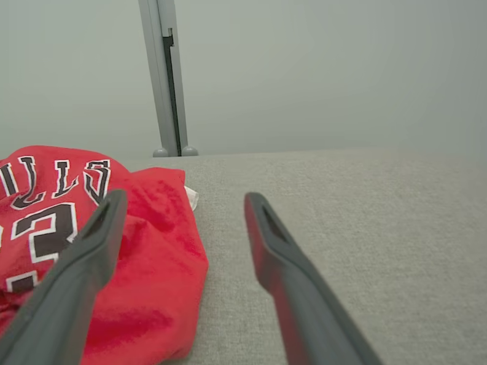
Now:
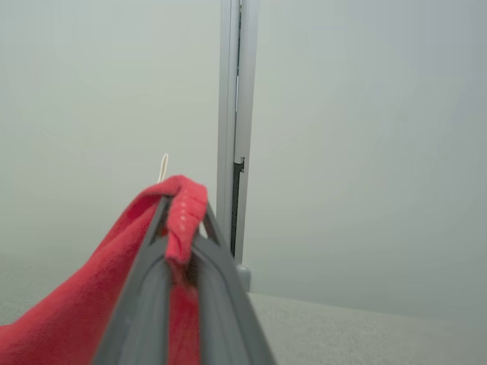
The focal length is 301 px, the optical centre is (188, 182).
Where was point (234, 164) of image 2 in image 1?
[163, 38]
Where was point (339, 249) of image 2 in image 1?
[277, 113]
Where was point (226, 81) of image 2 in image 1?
out of view
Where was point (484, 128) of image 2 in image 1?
out of view
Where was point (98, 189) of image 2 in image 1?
[23, 94]
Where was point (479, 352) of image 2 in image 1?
[394, 159]
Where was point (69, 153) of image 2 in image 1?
out of view
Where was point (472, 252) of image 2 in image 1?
[397, 94]
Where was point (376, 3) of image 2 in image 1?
out of view
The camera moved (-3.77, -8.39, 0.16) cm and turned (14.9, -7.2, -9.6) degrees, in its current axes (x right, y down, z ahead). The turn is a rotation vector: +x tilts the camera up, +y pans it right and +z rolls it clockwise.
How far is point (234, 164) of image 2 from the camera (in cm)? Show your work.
In image 1: (163, 38)
Lens distortion: small
With the camera's turn undone = (163, 38) rotated by (-14.9, 7.2, 9.6) degrees = (218, 126)
Parallax in y = 126 - 164 = -38 px
Pixels from centre = 126 - 182 = -56 px
Depth = (focal length * move down - pixels from centre * move ahead) / parallax = (301 * (-8.39) - (-56) * 0.16) / (-38) = (-2525.39 - (-8.96)) / (-38) = -2516.43 / (-38) = 66.2 cm
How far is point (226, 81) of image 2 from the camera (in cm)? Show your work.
In image 1: out of view, so can't triangulate
Depth ≈ 60.5 cm
